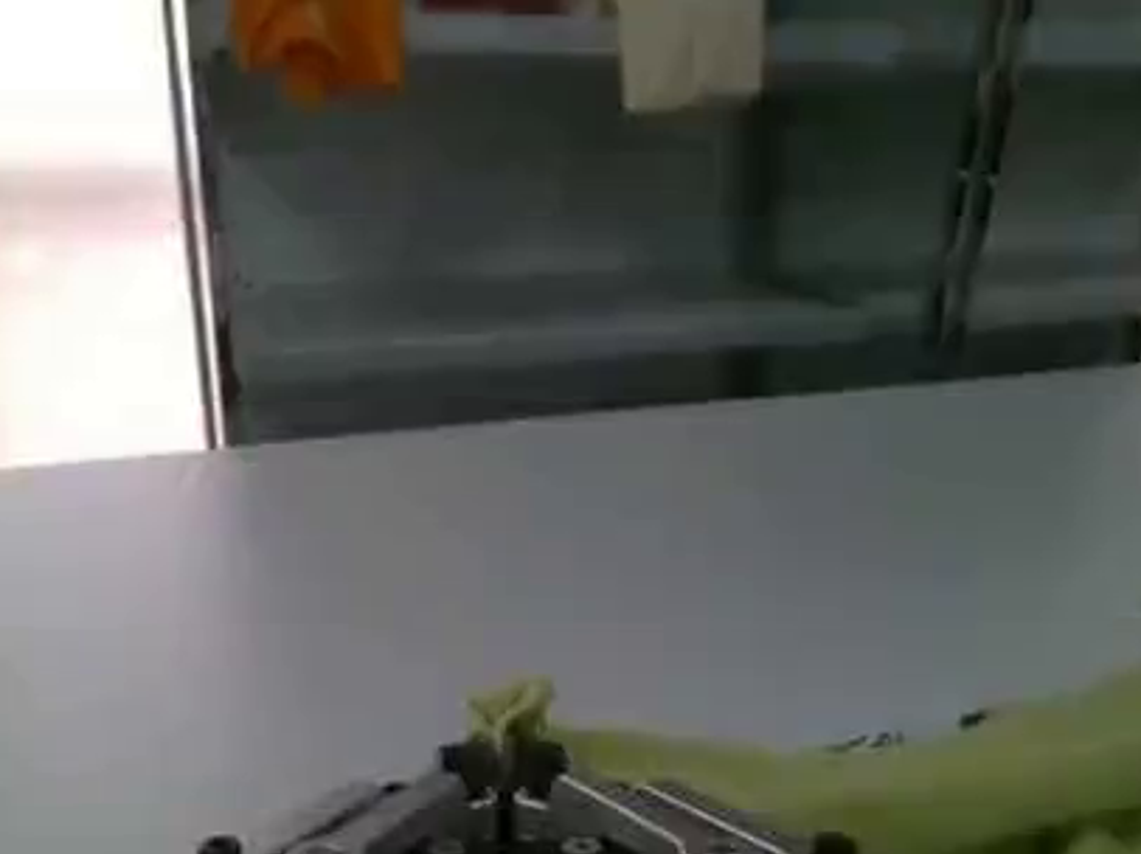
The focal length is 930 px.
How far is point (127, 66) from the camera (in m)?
1.42
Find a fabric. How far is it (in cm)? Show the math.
Pixel: (330, 43)
Endpoints: (234, 53), (403, 53)
Span in the image = 403 - 234 = 169 px
Real span ~ 17.9 cm
Distance from the camera = focal length * real span / span in the image = 930 * 17.9 / 169 = 98.5 cm
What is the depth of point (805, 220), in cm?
160.0
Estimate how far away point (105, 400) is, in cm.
161.2
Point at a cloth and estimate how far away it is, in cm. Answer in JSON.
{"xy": [667, 80], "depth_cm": 110.4}
